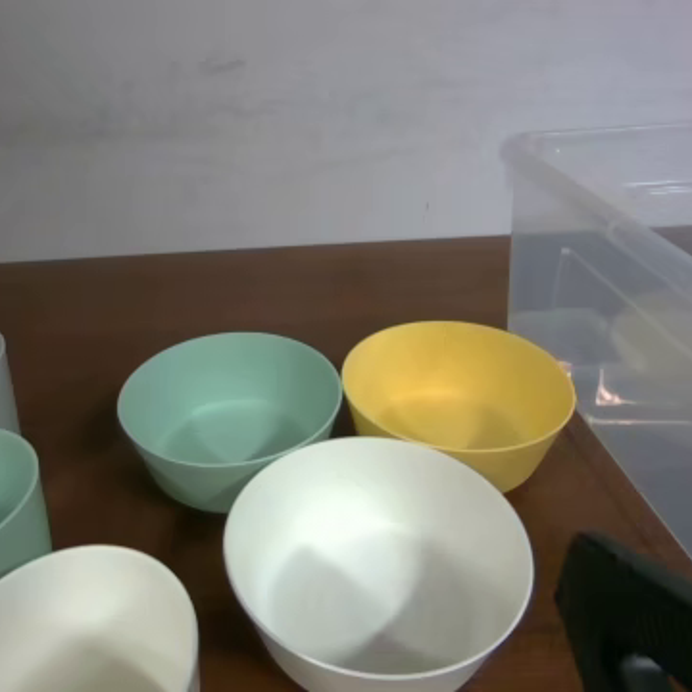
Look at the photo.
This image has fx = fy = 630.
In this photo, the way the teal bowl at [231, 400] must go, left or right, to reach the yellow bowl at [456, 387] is right.
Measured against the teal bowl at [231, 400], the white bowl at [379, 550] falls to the right in the image.
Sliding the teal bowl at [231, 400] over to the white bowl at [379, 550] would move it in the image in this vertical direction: down.
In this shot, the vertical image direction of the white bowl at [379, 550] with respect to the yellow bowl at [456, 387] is down.
